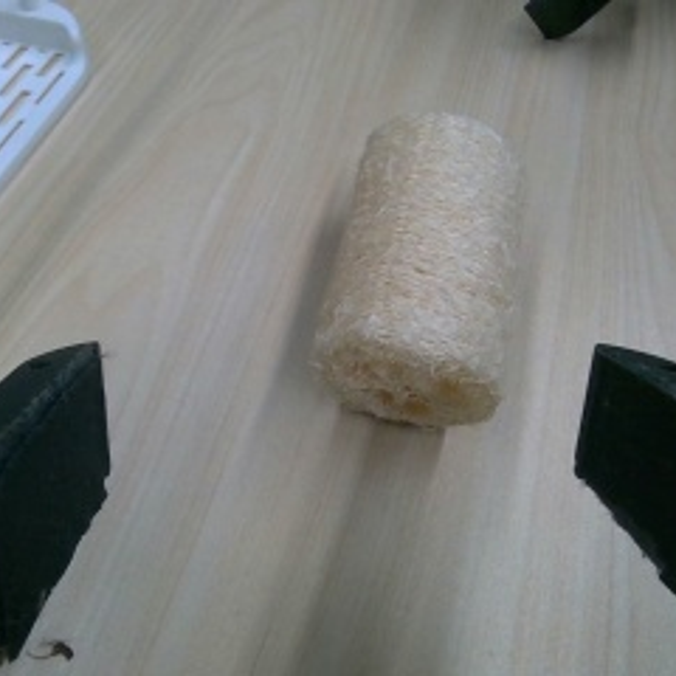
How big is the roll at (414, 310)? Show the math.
Actual span ≈ 8.5 cm
Edges: (401, 421), (439, 113)
Span in pixels = √((439 - 401)² + (421 - 113)²) = 310 px
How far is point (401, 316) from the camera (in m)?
0.138
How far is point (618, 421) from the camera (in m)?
0.086
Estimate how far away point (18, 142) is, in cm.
23.3
